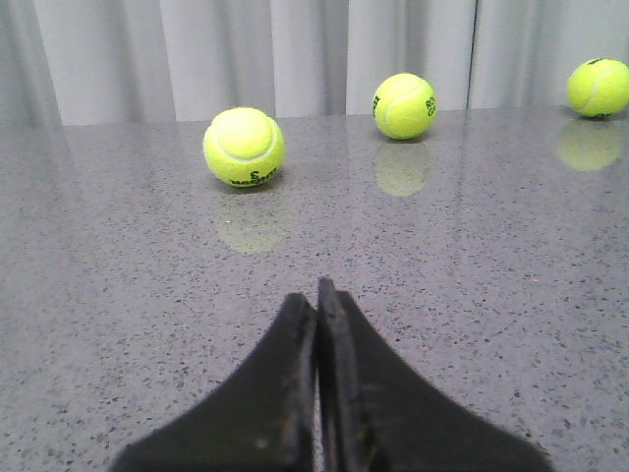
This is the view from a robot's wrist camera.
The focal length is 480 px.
- Find the depth of the spot at pixel [313, 262]. (in inches) Number only.
= 12.2
- Along the viewing direction, how far away is the spot at pixel [353, 431], in inches? Number only.
= 2.8
- How far does the camera sit from the spot at pixel [177, 419], in inches? Number only.
= 2.6
- What's the z-distance of the spot at pixel [391, 370] from the camera, in inches? Number only.
= 3.2
- From the camera, how far is the spot at pixel [88, 447], in inches? Number only.
= 7.5
